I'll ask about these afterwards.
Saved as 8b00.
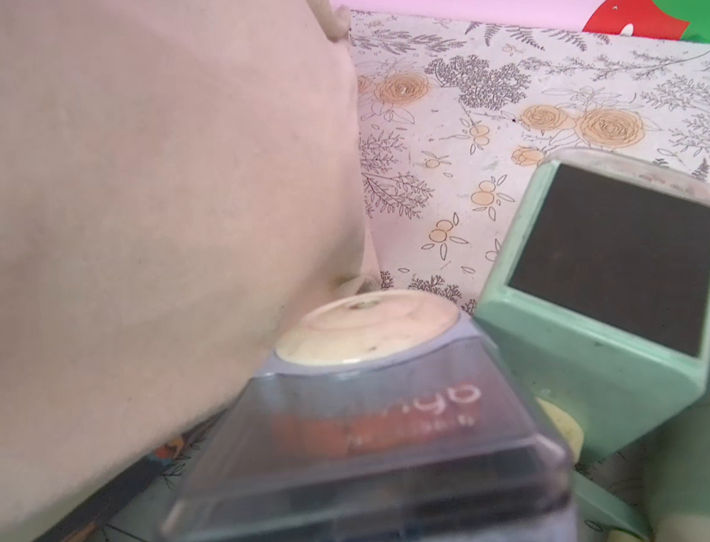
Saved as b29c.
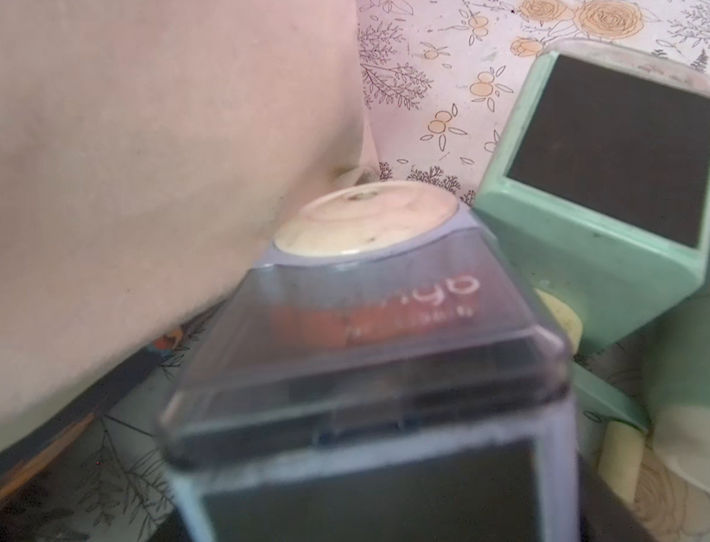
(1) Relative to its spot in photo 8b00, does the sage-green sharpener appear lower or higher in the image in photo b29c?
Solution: Higher.
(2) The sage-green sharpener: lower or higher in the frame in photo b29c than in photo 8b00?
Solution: Higher.
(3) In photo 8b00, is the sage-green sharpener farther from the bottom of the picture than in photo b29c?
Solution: No.
